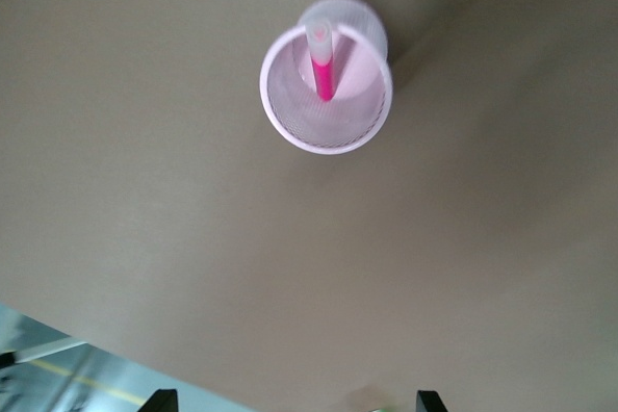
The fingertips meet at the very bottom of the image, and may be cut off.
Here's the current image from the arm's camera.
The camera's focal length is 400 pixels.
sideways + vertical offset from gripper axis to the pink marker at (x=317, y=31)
0.006 meters to the right and 0.179 meters up.

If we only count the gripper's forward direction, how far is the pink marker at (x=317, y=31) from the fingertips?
0.080 meters.

